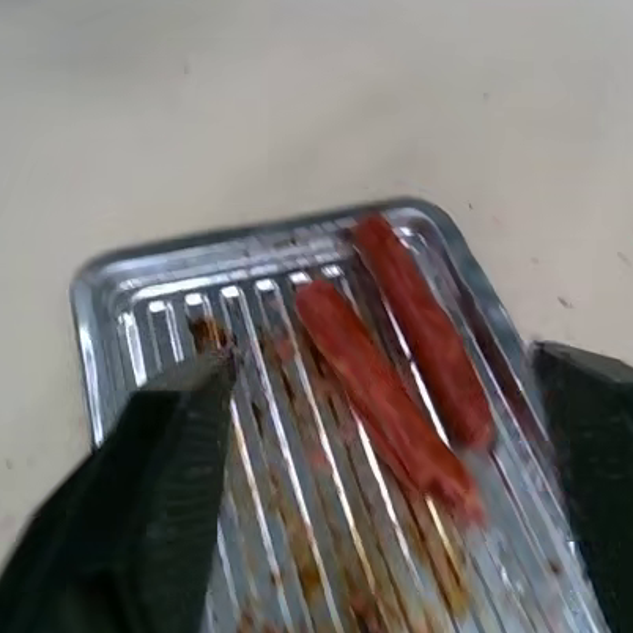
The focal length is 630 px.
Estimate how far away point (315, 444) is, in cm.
18.5
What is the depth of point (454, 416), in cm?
18.8
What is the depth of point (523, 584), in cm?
17.1
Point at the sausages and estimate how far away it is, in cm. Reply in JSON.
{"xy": [378, 386], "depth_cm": 18.5}
